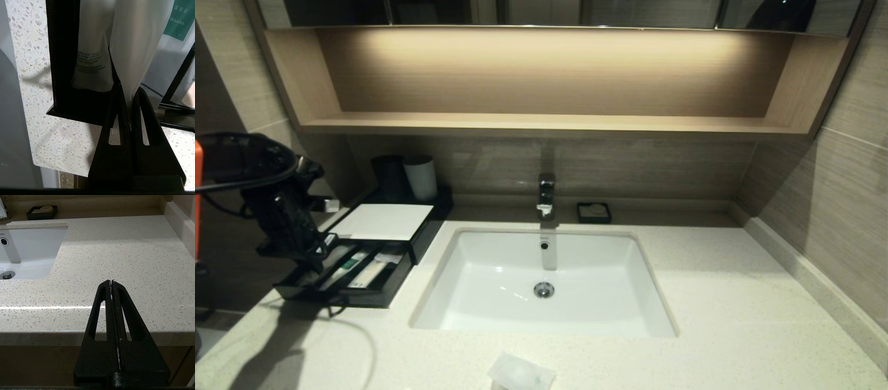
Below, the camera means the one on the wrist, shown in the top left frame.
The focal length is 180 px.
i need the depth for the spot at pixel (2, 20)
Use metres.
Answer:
0.437 metres
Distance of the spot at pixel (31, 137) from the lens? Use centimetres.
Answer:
25.7 centimetres
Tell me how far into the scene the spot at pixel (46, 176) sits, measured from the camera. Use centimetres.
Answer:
66.1 centimetres
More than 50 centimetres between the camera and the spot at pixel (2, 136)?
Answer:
yes
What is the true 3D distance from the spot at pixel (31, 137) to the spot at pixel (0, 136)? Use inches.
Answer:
39.0 inches
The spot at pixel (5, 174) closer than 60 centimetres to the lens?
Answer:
no
